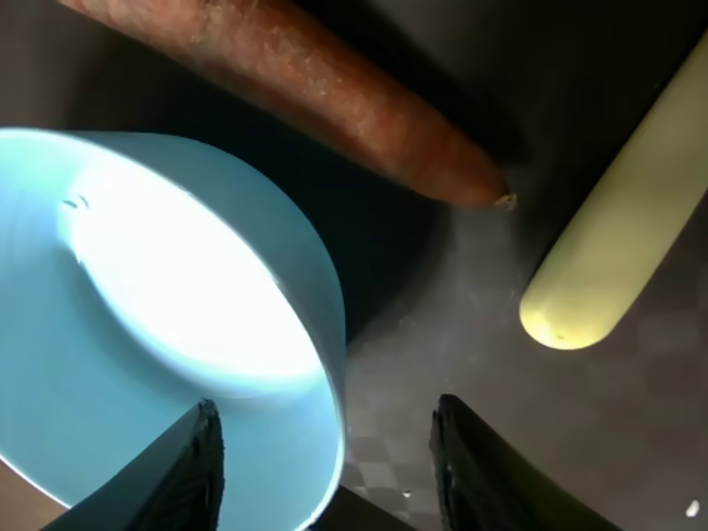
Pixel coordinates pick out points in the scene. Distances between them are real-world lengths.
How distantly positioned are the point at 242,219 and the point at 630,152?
8.2 centimetres

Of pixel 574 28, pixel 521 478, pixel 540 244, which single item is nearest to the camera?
pixel 521 478

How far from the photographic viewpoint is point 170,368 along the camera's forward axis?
0.543 ft

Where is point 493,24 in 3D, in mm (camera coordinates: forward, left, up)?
(102, -29, 51)

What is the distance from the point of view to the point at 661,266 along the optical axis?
11.8cm

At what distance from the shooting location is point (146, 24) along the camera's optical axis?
98 mm

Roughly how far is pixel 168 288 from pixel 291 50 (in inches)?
3.48

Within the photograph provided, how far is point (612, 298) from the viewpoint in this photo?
116mm

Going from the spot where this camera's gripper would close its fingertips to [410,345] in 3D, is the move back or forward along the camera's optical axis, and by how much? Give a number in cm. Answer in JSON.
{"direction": "forward", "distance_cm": 4.8}

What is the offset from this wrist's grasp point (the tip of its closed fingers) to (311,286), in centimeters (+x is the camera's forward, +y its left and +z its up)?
(1.0, 0.2, 3.0)

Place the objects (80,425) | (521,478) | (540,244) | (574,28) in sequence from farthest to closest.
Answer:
(80,425), (540,244), (574,28), (521,478)

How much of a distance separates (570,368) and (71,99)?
0.520 ft

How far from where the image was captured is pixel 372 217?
0.417 ft

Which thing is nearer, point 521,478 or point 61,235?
point 521,478

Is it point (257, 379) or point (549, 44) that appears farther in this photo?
point (257, 379)

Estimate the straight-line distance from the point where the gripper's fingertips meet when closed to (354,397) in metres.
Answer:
0.064

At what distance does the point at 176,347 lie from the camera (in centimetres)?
16.3

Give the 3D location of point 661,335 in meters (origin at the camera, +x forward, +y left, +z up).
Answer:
(0.125, -0.077, -0.018)

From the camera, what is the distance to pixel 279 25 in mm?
98

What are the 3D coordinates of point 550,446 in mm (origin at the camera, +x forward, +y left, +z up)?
(148, -59, -54)

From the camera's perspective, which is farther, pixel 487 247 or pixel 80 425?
pixel 80 425

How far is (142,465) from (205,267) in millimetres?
83

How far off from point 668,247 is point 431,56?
0.217 feet

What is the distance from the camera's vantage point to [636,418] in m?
0.137

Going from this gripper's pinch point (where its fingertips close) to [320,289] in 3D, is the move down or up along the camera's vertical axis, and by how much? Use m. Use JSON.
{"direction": "up", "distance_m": 0.029}

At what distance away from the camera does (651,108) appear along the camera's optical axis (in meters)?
0.103

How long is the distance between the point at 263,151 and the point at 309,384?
7.2 centimetres
